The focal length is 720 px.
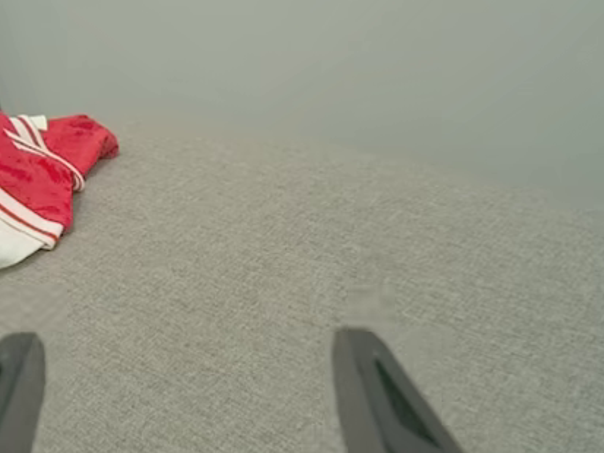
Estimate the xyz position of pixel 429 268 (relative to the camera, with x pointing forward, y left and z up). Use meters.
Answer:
(0.337, -0.055, -0.019)

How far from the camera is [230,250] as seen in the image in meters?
0.35

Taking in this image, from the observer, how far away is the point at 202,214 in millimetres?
387

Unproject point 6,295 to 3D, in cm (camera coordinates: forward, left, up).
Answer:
(32.6, 14.1, -3.3)

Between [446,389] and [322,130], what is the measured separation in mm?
593

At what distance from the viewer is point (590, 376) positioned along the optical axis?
274mm

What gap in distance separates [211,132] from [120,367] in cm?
26.3

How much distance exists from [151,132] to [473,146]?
363mm

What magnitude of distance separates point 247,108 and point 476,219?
53.0cm

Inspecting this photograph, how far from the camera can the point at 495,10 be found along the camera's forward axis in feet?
2.27

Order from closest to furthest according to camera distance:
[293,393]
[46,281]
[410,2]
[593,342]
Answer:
[293,393] → [593,342] → [46,281] → [410,2]

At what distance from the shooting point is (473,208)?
395 millimetres

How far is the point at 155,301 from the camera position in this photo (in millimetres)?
317

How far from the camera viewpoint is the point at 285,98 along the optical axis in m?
0.84

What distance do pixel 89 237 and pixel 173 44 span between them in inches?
22.41

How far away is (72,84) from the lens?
101.8 cm

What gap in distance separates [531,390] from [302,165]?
222 mm

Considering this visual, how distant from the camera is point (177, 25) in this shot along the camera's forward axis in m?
0.88

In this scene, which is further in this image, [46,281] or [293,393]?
[46,281]

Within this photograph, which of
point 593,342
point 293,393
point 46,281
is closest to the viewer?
point 293,393

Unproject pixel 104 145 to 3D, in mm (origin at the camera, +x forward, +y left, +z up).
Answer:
(460, 127, 53)

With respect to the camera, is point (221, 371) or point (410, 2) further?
point (410, 2)
